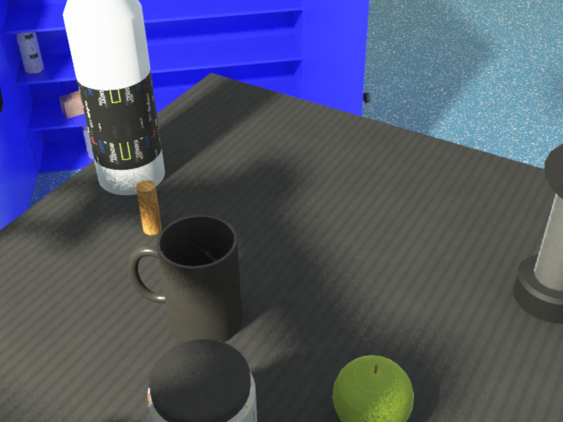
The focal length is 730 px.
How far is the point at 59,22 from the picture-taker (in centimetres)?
201.1

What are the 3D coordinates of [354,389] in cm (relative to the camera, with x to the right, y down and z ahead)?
(6.3, 15.4, 63.1)

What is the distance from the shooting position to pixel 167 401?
56.1 centimetres

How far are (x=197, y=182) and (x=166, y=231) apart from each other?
251mm

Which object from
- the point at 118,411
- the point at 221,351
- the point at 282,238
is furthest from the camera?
the point at 282,238

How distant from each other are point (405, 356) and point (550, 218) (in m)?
0.20

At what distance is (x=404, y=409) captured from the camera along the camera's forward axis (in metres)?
0.63

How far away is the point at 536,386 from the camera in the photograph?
27.73 inches

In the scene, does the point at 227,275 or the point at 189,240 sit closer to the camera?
the point at 227,275

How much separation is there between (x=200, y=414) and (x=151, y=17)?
1.66 meters

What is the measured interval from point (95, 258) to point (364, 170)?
36.7cm

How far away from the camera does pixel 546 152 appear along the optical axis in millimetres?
2320

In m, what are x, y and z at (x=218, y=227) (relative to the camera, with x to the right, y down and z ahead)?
(-0.064, 0.016, 0.735)

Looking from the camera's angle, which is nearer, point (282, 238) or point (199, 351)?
point (199, 351)

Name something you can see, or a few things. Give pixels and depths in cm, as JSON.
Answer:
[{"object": "cylinder", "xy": [148, 207], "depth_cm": 85.5}, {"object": "mug", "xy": [196, 288], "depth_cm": 69.2}]

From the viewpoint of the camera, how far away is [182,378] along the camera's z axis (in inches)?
22.74

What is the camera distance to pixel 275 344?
0.75 meters

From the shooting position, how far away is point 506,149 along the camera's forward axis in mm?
2337
